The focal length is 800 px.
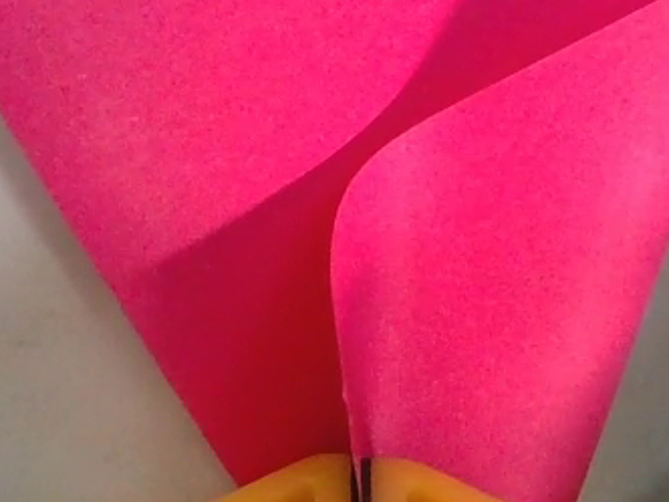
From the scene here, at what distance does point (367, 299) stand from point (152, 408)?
2.6 centimetres

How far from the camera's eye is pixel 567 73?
3.88 inches

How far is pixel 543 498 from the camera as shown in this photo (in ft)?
0.36

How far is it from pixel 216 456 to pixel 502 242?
0.04 metres

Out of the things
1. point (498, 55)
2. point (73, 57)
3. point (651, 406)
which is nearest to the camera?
point (73, 57)

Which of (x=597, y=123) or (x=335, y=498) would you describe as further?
(x=597, y=123)

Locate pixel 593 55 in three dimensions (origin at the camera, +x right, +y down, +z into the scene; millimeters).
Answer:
(33, -25, 100)

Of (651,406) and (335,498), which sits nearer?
(335,498)

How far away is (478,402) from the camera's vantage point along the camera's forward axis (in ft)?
0.33

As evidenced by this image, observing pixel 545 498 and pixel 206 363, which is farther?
pixel 545 498

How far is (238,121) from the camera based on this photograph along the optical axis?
81mm

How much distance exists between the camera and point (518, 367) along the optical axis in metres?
0.10

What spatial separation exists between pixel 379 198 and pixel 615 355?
0.151ft

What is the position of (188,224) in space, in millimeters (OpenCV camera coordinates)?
(-15, -3, 81)

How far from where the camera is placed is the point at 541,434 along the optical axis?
107mm

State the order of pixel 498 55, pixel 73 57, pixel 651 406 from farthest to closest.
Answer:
1. pixel 651 406
2. pixel 498 55
3. pixel 73 57

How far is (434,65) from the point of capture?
0.09 metres

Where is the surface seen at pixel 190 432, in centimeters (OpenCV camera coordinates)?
(-1.5, 1.9, 8.7)

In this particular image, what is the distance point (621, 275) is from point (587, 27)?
0.03m

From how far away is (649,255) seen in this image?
0.11 m

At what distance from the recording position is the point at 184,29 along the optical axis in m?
0.08

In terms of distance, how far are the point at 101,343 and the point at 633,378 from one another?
7.8 cm

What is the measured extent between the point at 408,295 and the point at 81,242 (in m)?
0.04
